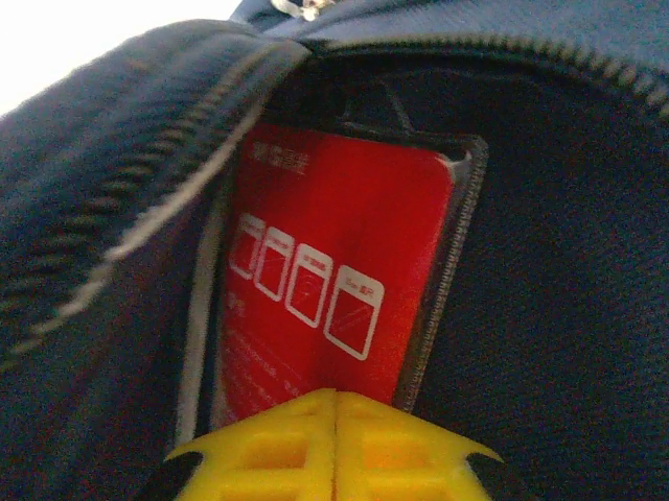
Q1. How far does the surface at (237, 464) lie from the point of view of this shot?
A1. 0.063 m.

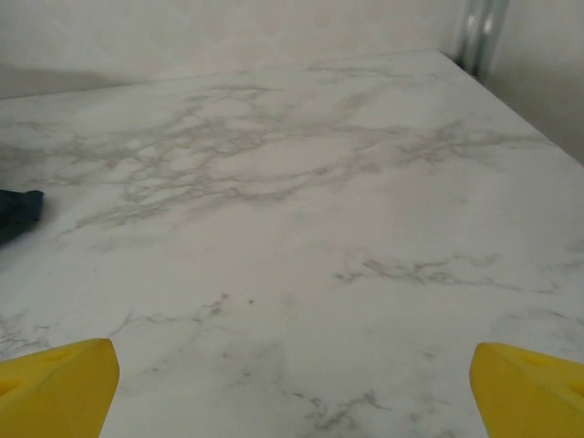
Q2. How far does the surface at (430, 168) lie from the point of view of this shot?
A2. 0.281 m.

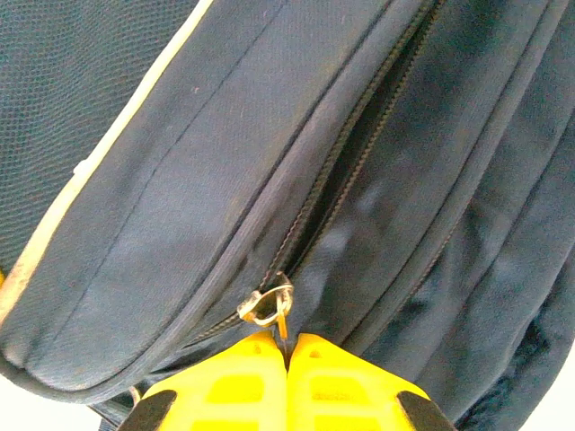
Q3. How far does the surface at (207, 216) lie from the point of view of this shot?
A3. 0.086 m.

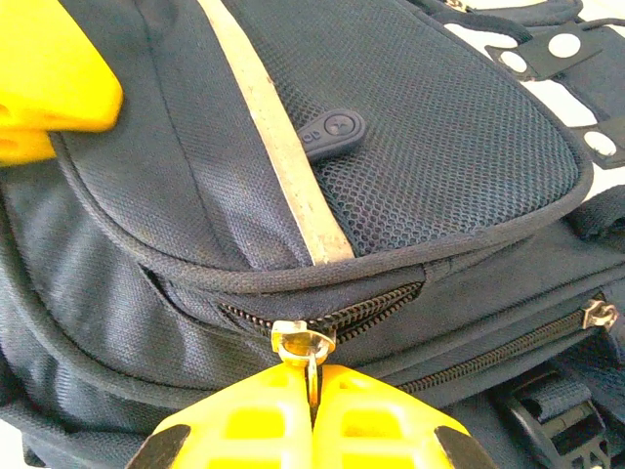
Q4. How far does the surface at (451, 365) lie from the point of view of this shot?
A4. 0.116 m.

